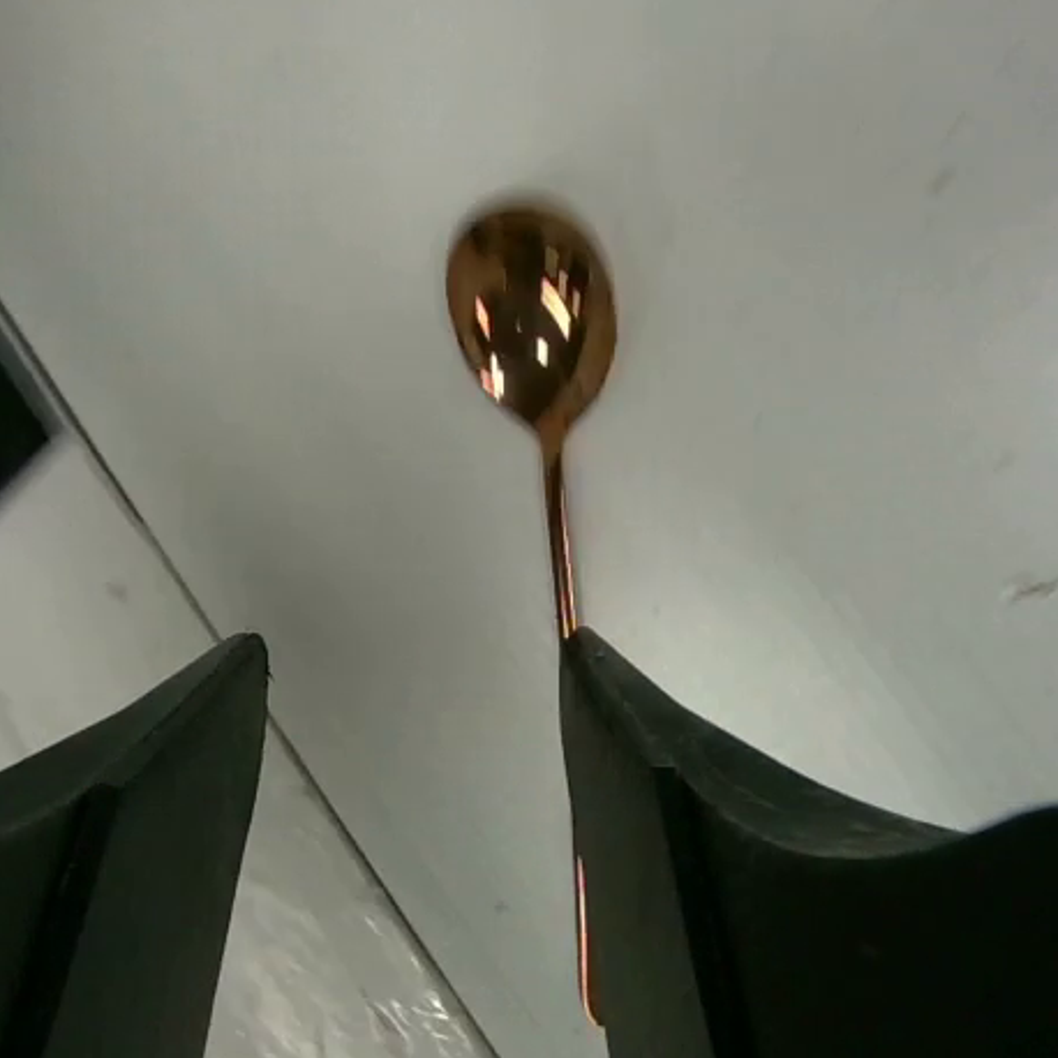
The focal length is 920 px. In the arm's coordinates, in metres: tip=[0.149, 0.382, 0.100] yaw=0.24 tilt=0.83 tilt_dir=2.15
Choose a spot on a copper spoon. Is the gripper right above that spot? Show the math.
Copper spoon: at (534, 319)
Spot straight below the gripper: (534, 578)
Offset right in the image ≈ 0.005 m
Offset up in the image ≈ 0.061 m
Image right, in the arm's axes = (cos(yaw), sin(yaw)) = (cos(0.24), sin(0.24)) = (0.971, 0.238)
Image up, in the arm's axes = (-sin(yaw), cos(yaw)) = (-0.238, 0.971)
Move = offset right × image right + offset up × image up = 0.005 × (0.971, 0.238) + 0.061 × (-0.238, 0.971) = (-0.010, 0.060) m
Target = tip + move = (0.149, 0.382) + (-0.010, 0.060) = (0.139, 0.442) m
Length of the move = √((-0.010)² + 0.060²) = 0.061 m
Lined up (within 0.02 m)? 0.061 ≥ 0.02, so no
